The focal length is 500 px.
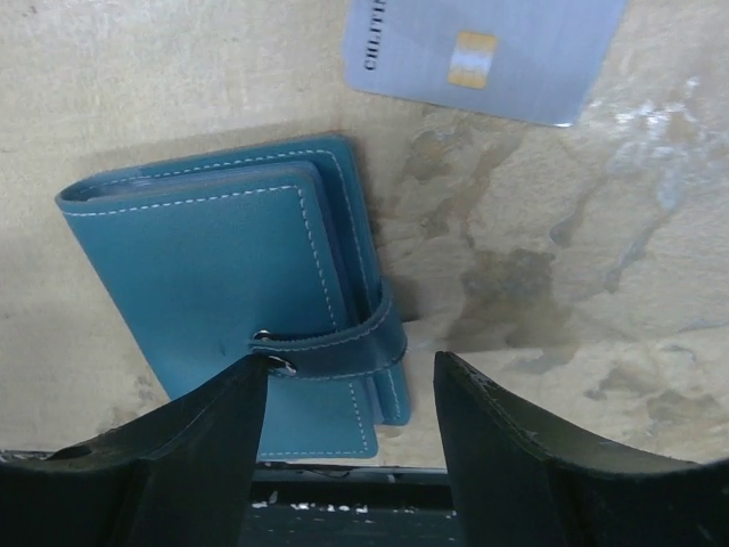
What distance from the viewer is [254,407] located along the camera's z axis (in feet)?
0.424

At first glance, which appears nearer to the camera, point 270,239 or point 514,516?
point 514,516

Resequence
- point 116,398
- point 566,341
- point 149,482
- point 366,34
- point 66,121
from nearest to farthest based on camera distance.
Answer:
point 149,482 → point 366,34 → point 66,121 → point 566,341 → point 116,398

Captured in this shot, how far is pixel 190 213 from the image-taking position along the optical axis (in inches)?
4.74

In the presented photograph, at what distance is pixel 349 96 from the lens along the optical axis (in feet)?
0.385

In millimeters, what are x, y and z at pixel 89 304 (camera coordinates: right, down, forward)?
(-94, 11, 166)

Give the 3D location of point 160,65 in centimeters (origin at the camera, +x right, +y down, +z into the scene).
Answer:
(-4.9, -5.0, 11.8)

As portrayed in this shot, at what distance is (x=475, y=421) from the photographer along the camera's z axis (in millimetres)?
98

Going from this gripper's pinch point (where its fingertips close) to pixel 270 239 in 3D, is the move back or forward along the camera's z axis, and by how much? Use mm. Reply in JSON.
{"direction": "back", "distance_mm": 26}

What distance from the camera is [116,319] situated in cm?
16.8

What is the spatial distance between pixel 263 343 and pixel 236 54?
0.075 metres

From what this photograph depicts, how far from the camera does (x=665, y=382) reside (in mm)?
154

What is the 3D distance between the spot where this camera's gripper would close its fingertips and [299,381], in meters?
0.015

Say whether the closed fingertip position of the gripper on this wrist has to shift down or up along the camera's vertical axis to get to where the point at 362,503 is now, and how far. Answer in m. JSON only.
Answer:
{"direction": "down", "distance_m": 0.069}

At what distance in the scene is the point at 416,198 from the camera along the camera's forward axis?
0.130 metres

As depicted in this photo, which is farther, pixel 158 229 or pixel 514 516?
pixel 158 229

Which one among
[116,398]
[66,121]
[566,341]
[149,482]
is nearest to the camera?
[149,482]

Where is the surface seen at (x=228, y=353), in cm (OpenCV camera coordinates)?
(-4.1, 2.4, 14.8)

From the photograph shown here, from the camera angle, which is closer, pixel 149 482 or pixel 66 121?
pixel 149 482

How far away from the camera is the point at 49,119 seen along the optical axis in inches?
5.10

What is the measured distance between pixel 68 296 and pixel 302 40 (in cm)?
11.9

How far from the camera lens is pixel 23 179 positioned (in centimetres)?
14.1

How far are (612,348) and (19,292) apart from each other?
19.5 centimetres

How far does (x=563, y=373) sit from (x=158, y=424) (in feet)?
0.401

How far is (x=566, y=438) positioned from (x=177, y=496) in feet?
0.206

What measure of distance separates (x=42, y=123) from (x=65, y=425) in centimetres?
13.8

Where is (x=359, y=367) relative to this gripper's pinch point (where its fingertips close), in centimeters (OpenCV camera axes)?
(0.4, -0.2, -1.0)
